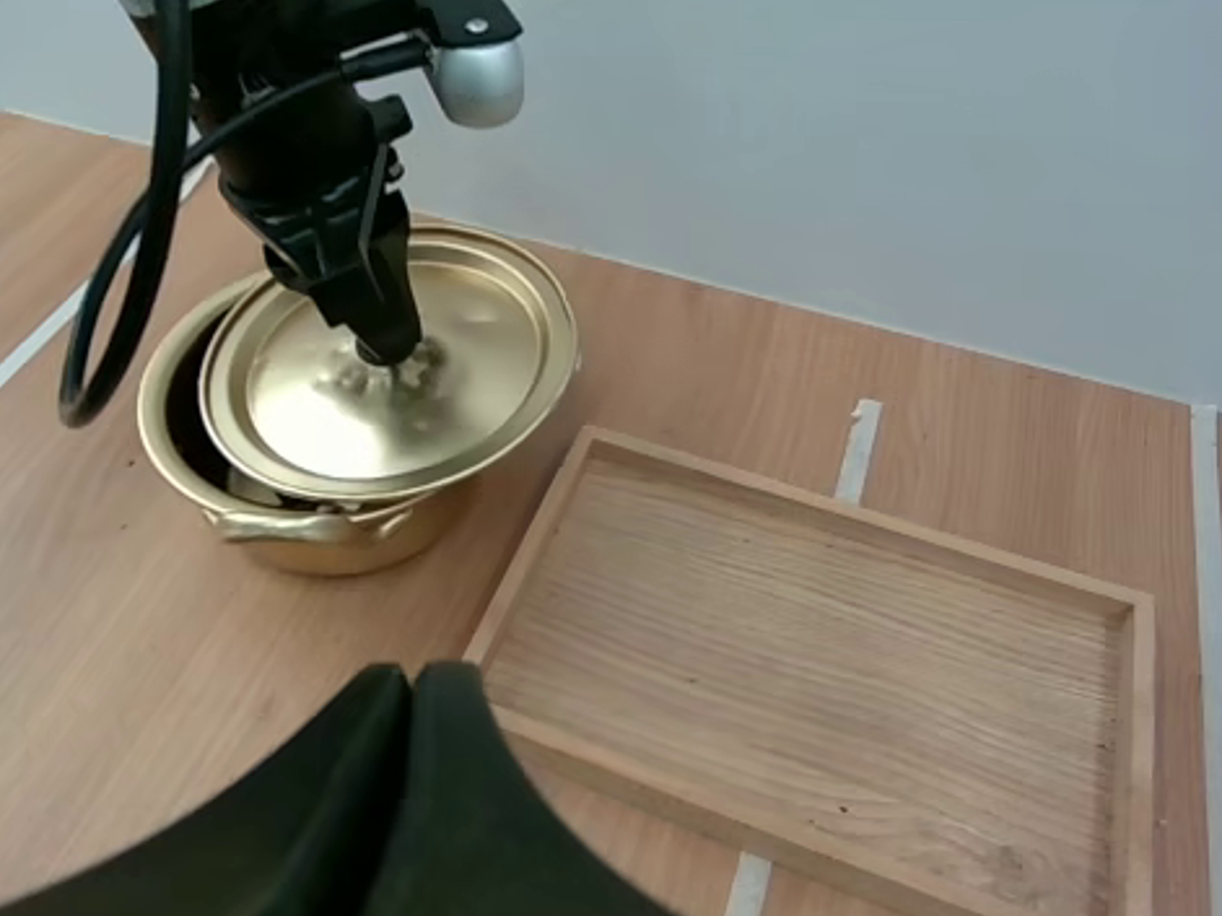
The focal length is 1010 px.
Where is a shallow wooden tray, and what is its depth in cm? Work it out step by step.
Position in the image: (883, 704)
Endpoints: (517, 554), (1149, 803)
Size in pixels = sqrt((1149 - 517)**2 + (803 - 554)**2) = 679 px
Physical size ~ 26.1 cm
Distance = focal length * physical size / size in pixels = 1010 * 26.1 / 679 = 38.8 cm
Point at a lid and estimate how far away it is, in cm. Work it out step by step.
Position in the image: (320, 424)
Endpoints: (212, 433), (567, 309)
Size in pixels = sqrt((567 - 212)**2 + (433 - 309)**2) = 376 px
Physical size ~ 16.5 cm
Distance = focal length * physical size / size in pixels = 1010 * 16.5 / 376 = 44.3 cm
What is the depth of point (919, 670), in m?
0.42
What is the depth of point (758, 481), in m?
0.47
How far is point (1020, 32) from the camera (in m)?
0.43
